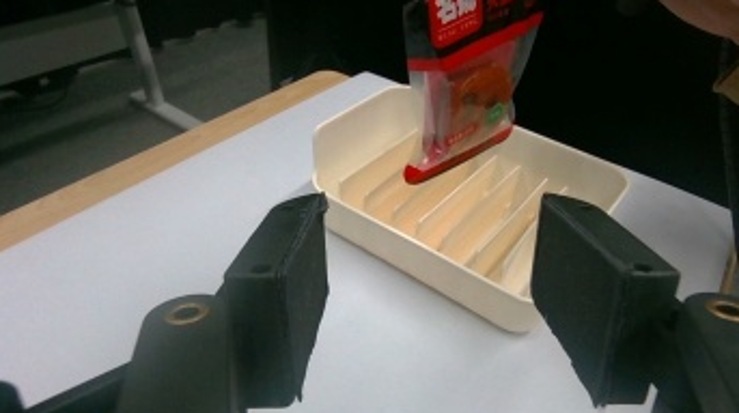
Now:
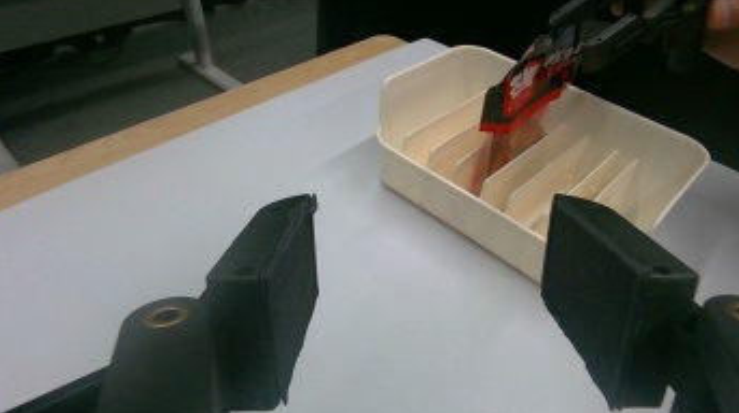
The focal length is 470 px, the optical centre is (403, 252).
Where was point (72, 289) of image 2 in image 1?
[2, 369]
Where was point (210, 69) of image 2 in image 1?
[161, 106]
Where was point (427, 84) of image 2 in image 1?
[361, 126]
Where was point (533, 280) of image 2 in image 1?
[474, 313]
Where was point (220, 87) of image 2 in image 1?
[175, 124]
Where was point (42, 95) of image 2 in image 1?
out of view
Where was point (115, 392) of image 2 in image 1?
on the gripper
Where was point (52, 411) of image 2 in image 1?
on the gripper
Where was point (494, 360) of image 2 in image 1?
[439, 400]
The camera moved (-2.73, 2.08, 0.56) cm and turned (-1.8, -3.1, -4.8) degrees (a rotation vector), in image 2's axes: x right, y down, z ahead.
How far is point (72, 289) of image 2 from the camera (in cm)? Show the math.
Match in image 1: (2, 369)
Lens distortion: small
Without the rotation = (2, 369) rotated by (1.8, 3.1, 4.8) degrees = (39, 318)
Disparity in x = 39 - 72 = -33 px
Pixels from centre = 39 - 403 = -364 px
Depth = (focal length * move right - pixels from centre * move ahead) / disparity = (470 * (-2.73) - (-364) * 0.56) / (-33) = (-1283.1 - (-203.84)) / (-33) = -1079.26 / (-33) = 32.7 cm
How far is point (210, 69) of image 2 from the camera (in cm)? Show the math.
Match in image 1: (161, 106)
Lens distortion: small
Without the rotation = (161, 106) rotated by (1.8, 3.1, 4.8) degrees = (203, 75)
Disparity in x = 203 - 210 = -7 px, too small to triangulate
Depth ≈ 178.6 cm
